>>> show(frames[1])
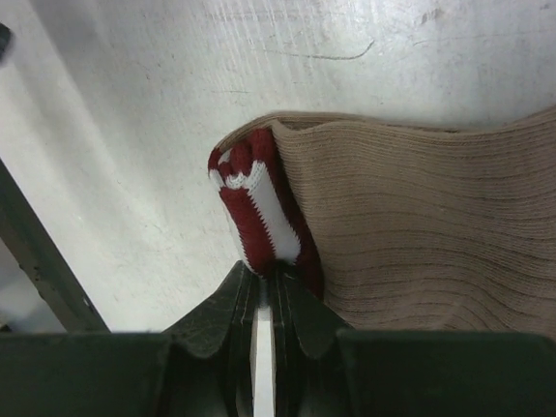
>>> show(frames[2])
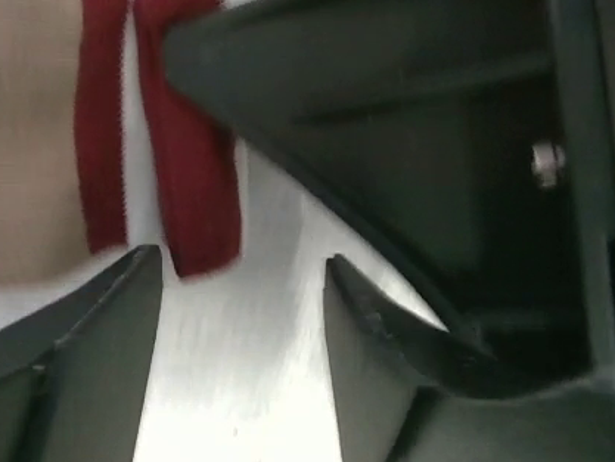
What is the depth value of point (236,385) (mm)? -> Around 191mm.
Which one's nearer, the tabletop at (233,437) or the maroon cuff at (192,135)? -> The maroon cuff.
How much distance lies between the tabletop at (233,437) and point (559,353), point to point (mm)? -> Around 130mm.
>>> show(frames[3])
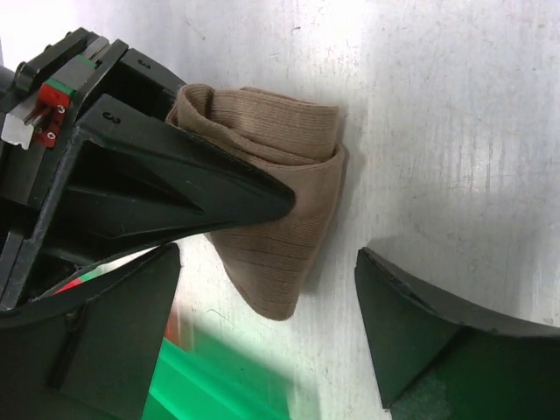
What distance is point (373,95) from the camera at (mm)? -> Around 140mm.
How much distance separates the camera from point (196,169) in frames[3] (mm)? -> Around 116mm.
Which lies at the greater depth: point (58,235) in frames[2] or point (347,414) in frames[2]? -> Point (58,235) in frames[2].
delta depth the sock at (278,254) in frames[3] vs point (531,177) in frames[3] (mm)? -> Around 38mm.
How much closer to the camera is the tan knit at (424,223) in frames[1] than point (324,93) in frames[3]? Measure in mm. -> 51mm.
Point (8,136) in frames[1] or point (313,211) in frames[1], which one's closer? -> Point (313,211) in frames[1].
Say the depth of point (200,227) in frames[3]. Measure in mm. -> Around 136mm.
